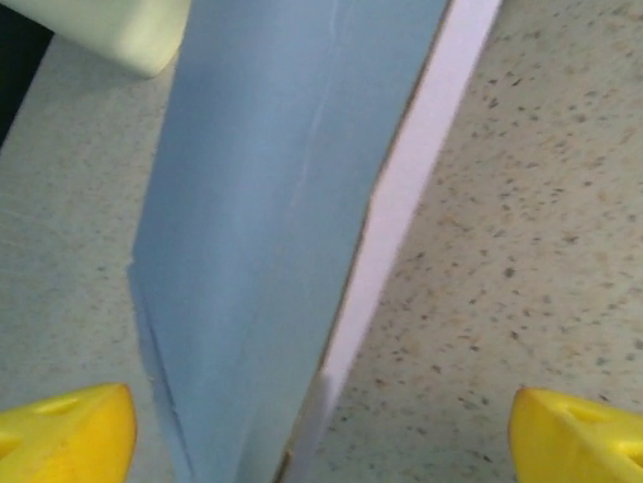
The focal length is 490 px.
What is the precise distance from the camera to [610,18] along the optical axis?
0.183 meters

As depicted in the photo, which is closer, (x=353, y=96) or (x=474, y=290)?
(x=353, y=96)

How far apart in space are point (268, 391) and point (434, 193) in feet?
0.451

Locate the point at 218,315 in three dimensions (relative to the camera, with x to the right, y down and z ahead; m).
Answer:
(-0.026, 0.019, 0.124)

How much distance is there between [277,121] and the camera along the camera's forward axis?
108 millimetres

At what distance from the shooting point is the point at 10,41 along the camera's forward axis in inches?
19.63

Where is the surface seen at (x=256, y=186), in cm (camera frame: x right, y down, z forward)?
(-1.5, -1.3, 11.4)

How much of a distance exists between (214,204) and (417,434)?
120 millimetres

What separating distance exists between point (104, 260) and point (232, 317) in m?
0.262

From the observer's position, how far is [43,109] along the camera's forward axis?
463 millimetres

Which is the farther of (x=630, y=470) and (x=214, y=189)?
(x=214, y=189)

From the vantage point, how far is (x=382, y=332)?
0.209m

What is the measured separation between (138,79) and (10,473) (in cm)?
36.2

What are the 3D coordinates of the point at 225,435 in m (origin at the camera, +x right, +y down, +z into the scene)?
(-0.021, 0.043, 0.110)

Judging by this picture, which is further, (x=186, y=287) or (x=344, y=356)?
(x=186, y=287)

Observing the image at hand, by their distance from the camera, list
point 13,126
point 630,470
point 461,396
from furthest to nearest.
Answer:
point 13,126
point 461,396
point 630,470

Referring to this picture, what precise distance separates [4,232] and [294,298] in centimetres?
46.3

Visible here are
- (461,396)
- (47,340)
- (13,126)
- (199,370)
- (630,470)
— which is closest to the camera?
(630,470)

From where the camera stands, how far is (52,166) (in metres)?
0.425

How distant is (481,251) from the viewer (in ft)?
0.631

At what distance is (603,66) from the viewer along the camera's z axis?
181 millimetres

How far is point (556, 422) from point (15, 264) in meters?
0.460

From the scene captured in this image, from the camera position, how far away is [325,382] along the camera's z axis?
8.3 cm
